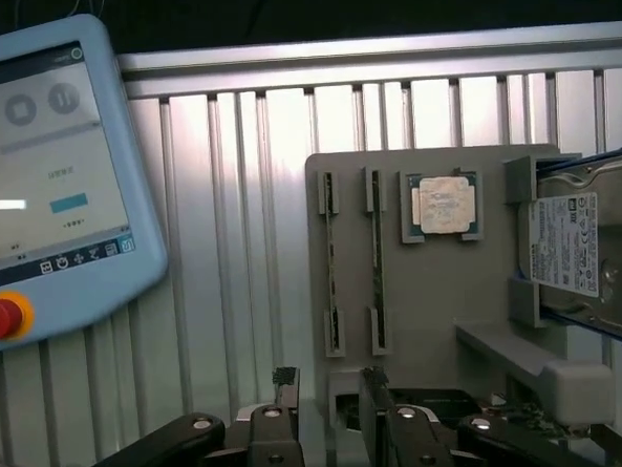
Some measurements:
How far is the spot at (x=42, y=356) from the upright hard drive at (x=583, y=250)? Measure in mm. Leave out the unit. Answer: 415
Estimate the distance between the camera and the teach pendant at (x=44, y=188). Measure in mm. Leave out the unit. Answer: 308
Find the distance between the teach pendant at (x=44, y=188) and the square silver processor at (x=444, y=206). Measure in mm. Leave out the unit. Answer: 306
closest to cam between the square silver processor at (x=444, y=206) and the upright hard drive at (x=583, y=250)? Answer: upright hard drive
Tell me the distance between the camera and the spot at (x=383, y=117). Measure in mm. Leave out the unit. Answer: 343
